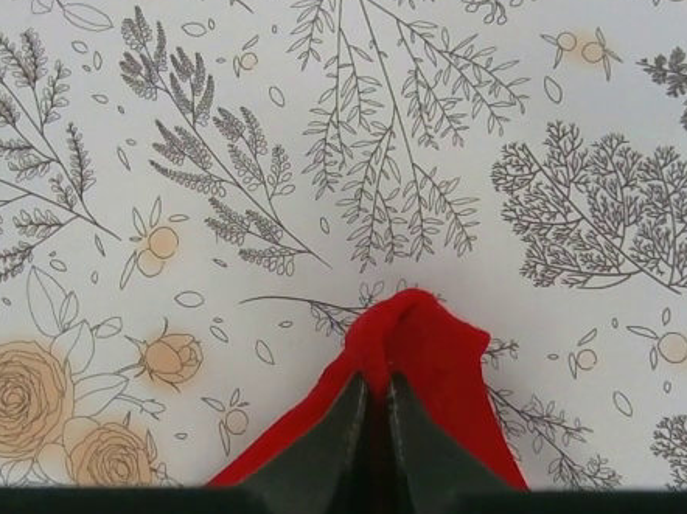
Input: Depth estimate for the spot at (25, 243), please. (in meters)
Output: It's 0.216 meters away.
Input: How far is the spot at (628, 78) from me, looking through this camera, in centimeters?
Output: Close to 19.0 centimeters.
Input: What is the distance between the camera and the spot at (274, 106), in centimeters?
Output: About 20.9 centimeters from the camera.
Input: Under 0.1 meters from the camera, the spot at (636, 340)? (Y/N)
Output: N
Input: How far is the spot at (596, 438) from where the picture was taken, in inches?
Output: That's 6.7 inches.
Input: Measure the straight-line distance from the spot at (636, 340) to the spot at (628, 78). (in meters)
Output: It comes to 0.082 meters.
